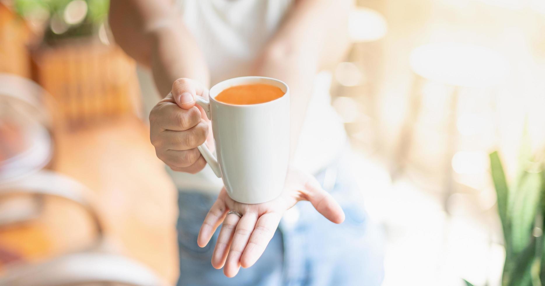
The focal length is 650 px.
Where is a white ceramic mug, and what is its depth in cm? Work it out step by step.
Location: (249, 141)
Endpoints: (242, 77), (256, 202)
Span in pixels = sqrt((256 - 242)^2 + (202 - 77)^2) = 126 px
Real span: about 12.0 cm
Depth = focal length * real span / span in pixels = 650 * 12.0 / 126 = 61.9 cm
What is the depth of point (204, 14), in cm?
81.4
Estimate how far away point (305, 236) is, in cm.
84.4
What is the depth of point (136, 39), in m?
0.766
